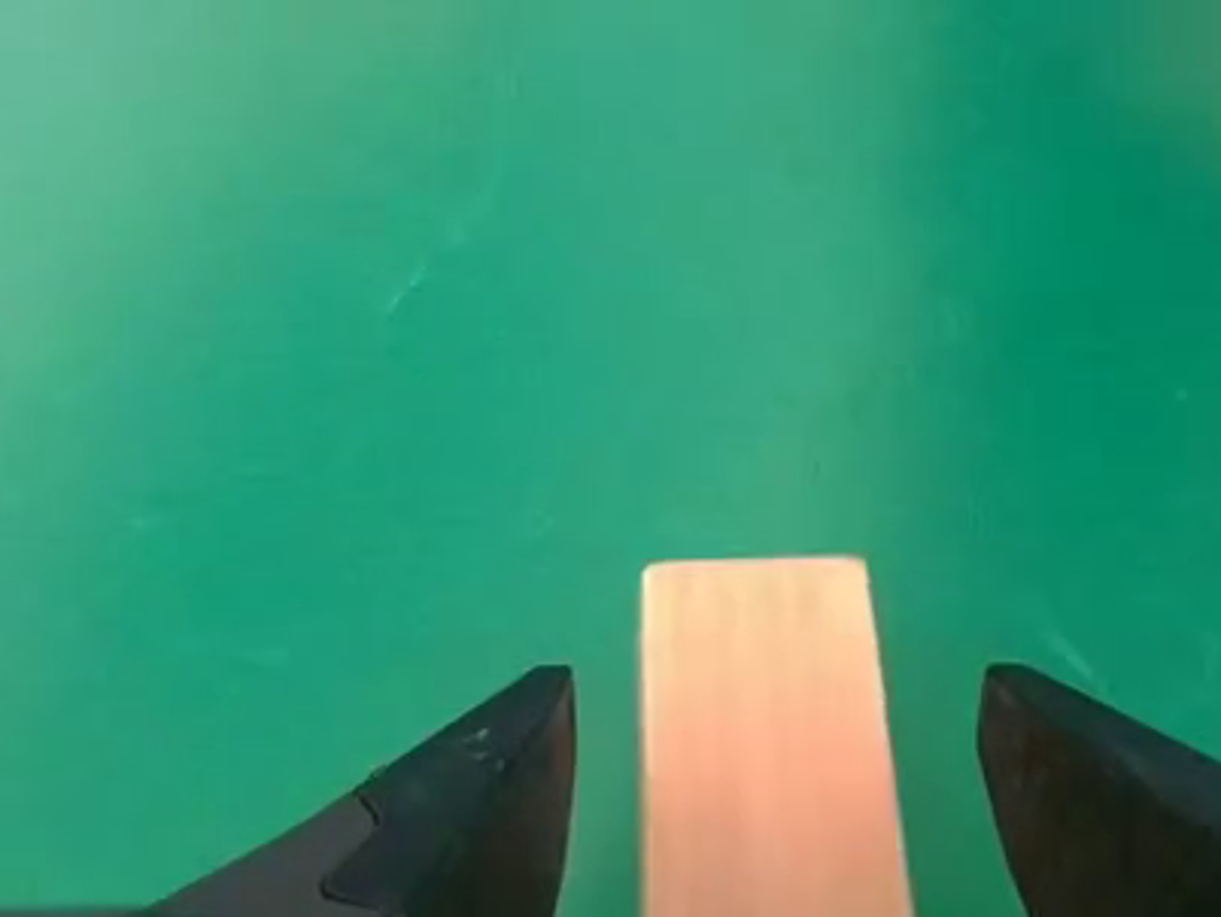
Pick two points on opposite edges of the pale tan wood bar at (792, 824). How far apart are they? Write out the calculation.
Physical size ~ 2.6 cm
Endpoints: (643, 827), (901, 822)
Apparent size = sqrt((901 - 643)**2 + (827 - 822)**2) = 258 px
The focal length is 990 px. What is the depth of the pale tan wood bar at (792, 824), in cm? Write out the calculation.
Distance from the camera = focal length * physical size / apparent size = 990 * 2.6 / 258 = 10.0 cm
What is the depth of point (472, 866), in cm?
7.1
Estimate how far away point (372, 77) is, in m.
0.220
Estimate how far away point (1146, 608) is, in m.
0.149
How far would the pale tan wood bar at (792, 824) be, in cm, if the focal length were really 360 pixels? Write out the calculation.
Distance from the camera = focal length * physical size / apparent size = 360 * 2.6 / 258 = 3.6 cm
